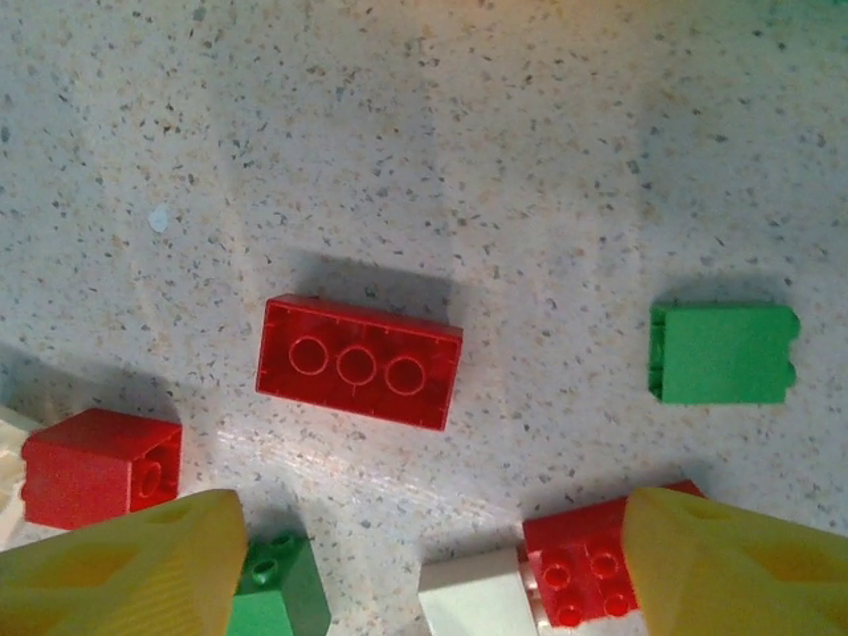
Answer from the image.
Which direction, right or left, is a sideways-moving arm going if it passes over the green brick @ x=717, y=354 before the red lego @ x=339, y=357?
left
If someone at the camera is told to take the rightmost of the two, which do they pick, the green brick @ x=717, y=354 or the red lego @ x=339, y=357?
the green brick
